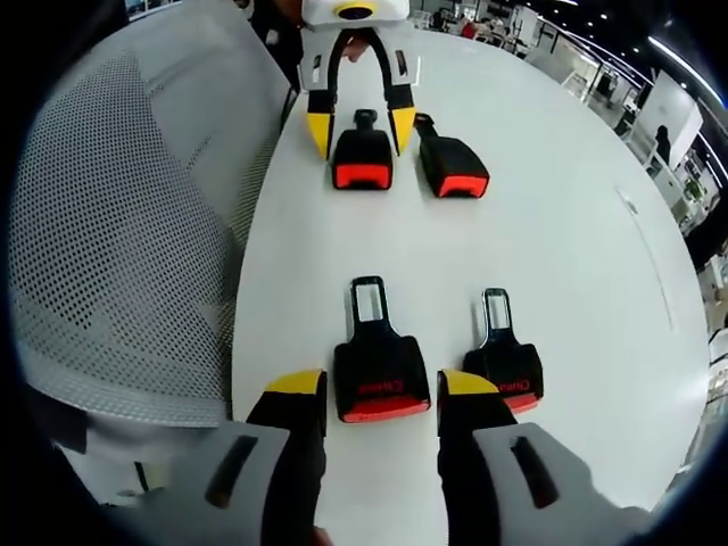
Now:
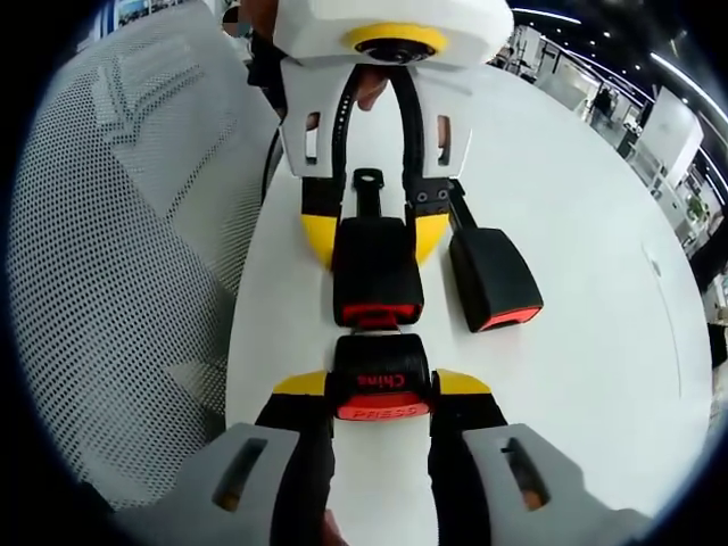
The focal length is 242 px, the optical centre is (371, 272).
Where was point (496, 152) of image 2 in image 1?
[469, 103]
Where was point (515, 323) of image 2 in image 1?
[471, 196]
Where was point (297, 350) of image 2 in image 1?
[308, 209]
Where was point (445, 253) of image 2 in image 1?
[417, 155]
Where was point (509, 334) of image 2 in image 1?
[466, 206]
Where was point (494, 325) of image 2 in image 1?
[452, 192]
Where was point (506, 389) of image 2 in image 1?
[471, 242]
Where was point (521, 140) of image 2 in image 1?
[495, 97]
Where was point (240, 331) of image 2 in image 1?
[265, 203]
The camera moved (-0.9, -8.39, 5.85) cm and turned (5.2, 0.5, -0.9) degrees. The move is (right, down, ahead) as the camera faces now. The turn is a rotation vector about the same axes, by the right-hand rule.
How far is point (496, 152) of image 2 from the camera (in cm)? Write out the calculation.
Same point in image 1: (469, 103)
Lens distortion: too large to triangulate
Depth by eye ≈ 27.2 cm
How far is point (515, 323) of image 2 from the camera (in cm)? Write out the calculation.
Same point in image 1: (471, 196)
Lens distortion: too large to triangulate
Depth by eye ≈ 14.6 cm
